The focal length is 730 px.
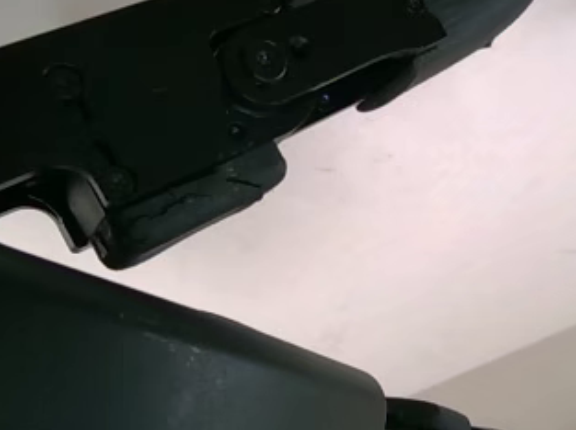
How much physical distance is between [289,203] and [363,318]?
174mm

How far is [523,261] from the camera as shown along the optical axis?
528 millimetres

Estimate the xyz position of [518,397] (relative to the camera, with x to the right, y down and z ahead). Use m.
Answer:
(0.306, 0.243, 0.948)

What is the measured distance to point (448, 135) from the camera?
0.350m

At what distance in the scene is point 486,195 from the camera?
0.418m

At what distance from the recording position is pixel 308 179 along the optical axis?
1.083 ft

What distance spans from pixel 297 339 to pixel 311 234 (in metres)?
0.121

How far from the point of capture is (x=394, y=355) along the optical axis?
577 mm

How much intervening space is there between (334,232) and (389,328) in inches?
6.64

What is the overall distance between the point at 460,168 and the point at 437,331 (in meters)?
0.231

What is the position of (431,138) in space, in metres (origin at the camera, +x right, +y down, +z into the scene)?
(0.070, -0.037, 0.346)

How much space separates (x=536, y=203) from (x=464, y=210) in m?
0.065

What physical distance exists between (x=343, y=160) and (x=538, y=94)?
0.361 ft

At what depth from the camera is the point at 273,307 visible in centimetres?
42.0

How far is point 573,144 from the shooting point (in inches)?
16.26

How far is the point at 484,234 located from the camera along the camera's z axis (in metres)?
0.461

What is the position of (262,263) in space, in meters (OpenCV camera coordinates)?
(-0.013, 0.025, 0.374)

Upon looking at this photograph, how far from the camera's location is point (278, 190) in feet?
1.081
